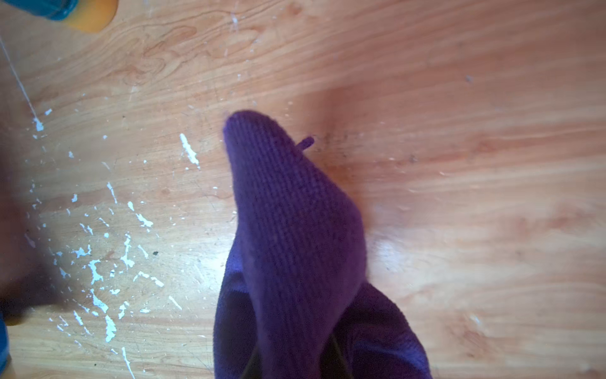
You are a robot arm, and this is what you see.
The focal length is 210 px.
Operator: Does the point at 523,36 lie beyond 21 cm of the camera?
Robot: No
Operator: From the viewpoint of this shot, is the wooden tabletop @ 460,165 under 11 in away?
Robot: Yes
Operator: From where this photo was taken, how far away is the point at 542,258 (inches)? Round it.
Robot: 6 in
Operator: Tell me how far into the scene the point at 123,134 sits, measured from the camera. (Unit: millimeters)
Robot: 202 mm
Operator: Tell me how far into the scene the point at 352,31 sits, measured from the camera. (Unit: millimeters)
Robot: 148 mm
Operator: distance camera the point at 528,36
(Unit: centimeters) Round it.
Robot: 13 cm
